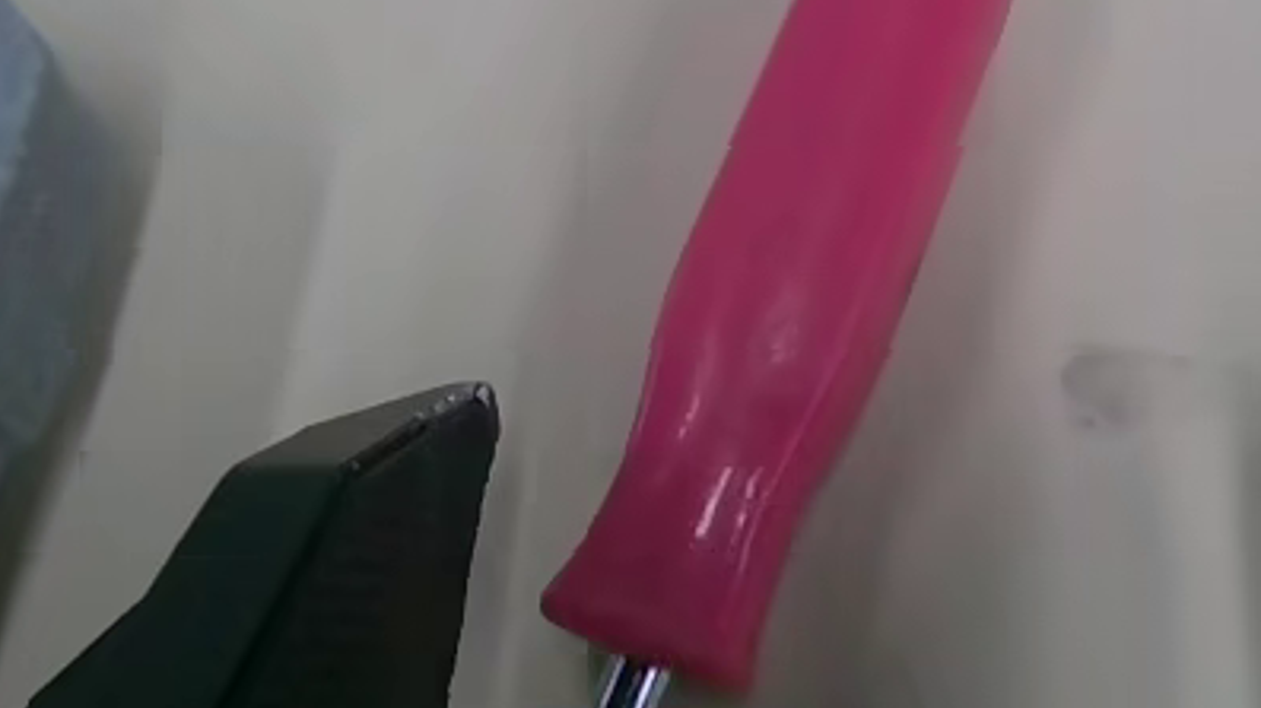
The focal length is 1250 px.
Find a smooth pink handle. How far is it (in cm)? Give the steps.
Position in the image: (795, 274)
Opposite edges: (704, 210), (906, 294)
Span in pixels = √((906 - 704)² + (294 - 210)²) = 219 px
True span ≈ 2.0 cm
Distance = focal length × true span / span in pixels = 1250 × 2.0 / 219 = 11.4 cm
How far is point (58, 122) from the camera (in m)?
0.12
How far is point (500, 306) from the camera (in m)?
0.13
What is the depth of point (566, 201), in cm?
13.7
